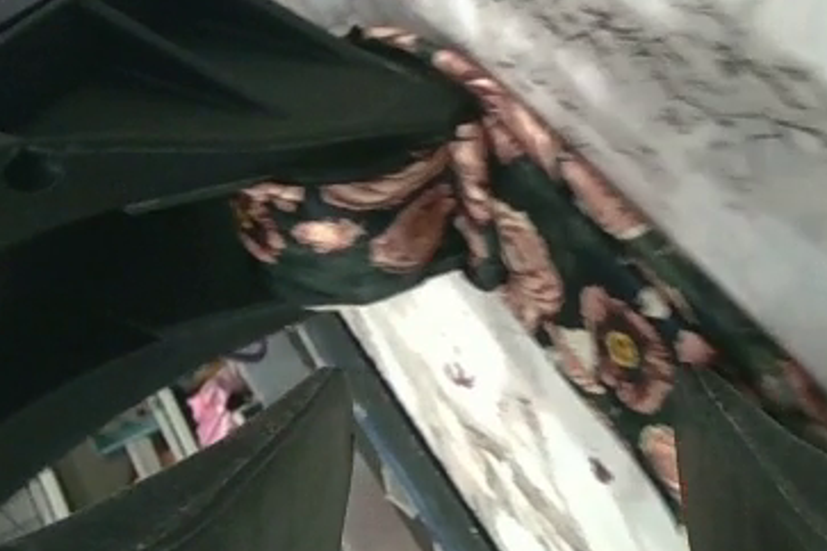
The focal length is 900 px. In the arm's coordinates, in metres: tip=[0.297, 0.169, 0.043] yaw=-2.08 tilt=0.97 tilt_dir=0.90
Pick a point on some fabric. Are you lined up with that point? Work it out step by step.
Fabric: pixel (504, 206)
Going straight down, the gripper lands at: (637, 317)
Offset right in the picture ≈ -0.039 m
Offset up in the picture ≈ 0.001 m
Picture right, in the arm's axes = (cos(yaw), sin(yaw)) = (cos(-2.08), sin(-2.08)) = (-0.487, -0.873)
Picture up, in the arm's axes = (-sin(yaw), cos(yaw)) = (0.873, -0.487)
Move = offset right * picture right + offset up * picture up = -0.039 * (-0.487, -0.873) + 0.001 * (0.873, -0.487) = (0.020, 0.034) m
Target = tip + move = (0.297, 0.169) + (0.020, 0.034) = (0.317, 0.203) m
Distance to move = sqrt(0.020^2 + 0.034^2) = 0.039 m
Lined up (within 0.02 m)? 0.039 >= 0.02, so no
